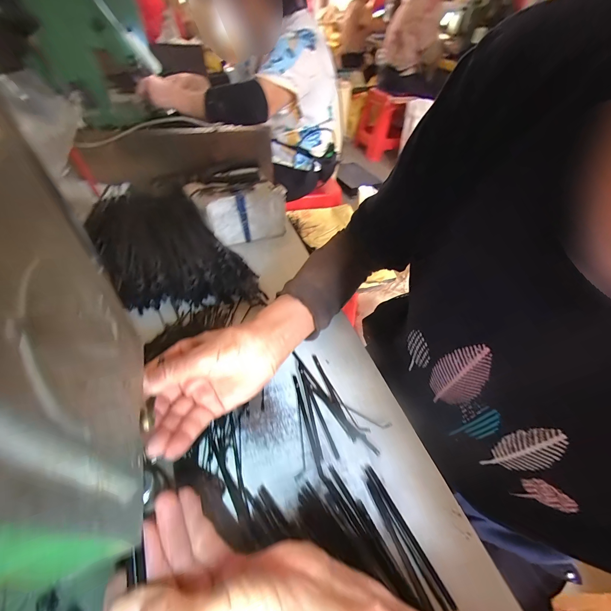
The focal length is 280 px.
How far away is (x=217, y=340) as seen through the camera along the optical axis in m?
0.237

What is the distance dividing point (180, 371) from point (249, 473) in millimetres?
108

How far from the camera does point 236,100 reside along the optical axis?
0.656m

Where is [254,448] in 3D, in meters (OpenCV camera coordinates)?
(-0.047, 0.131, 0.258)

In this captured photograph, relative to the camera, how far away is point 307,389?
0.976 feet

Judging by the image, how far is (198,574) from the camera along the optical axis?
161mm

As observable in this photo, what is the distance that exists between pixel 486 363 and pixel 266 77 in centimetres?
80.5

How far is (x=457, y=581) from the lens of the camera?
208mm

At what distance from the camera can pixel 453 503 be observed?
243mm

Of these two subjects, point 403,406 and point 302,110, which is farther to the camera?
point 302,110

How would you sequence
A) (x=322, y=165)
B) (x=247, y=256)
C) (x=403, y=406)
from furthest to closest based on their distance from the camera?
(x=322, y=165)
(x=403, y=406)
(x=247, y=256)

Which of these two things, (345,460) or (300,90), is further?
(300,90)

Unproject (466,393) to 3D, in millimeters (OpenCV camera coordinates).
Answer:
(123, 67, 216)

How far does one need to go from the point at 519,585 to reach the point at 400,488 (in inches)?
7.71

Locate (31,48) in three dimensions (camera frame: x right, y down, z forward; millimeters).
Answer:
(-767, -719, 791)

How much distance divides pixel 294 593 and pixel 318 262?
28.0 centimetres

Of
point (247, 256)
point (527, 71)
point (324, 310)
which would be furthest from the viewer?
point (247, 256)

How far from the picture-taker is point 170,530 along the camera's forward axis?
167 millimetres

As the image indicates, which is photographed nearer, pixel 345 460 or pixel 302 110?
pixel 345 460

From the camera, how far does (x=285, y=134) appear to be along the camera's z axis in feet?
2.942

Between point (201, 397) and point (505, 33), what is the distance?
0.330 meters

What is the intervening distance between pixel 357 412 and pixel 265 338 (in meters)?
0.123

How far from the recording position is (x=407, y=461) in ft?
0.852
